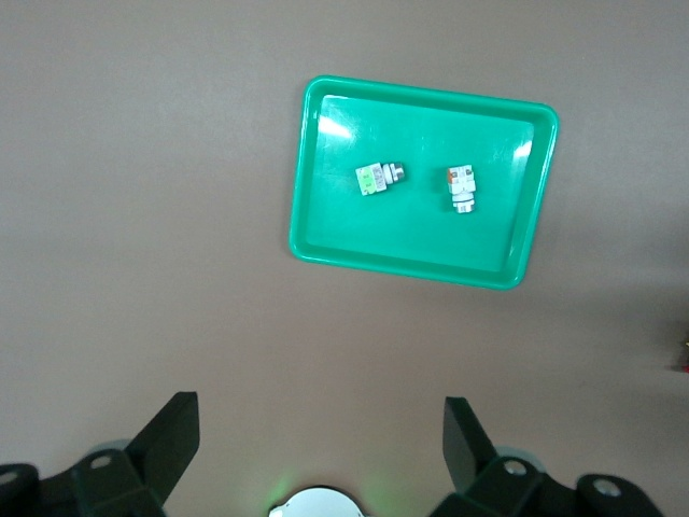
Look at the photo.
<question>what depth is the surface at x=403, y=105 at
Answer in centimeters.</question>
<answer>56.6 cm</answer>
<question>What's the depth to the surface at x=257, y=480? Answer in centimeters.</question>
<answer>72.7 cm</answer>
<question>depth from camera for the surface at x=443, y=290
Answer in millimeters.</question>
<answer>625 mm</answer>
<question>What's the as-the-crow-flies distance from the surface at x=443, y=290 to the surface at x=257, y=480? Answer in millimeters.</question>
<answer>466 mm</answer>
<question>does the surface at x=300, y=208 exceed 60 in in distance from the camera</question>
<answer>No</answer>
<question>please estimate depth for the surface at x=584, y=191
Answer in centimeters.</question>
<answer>57.9 cm</answer>
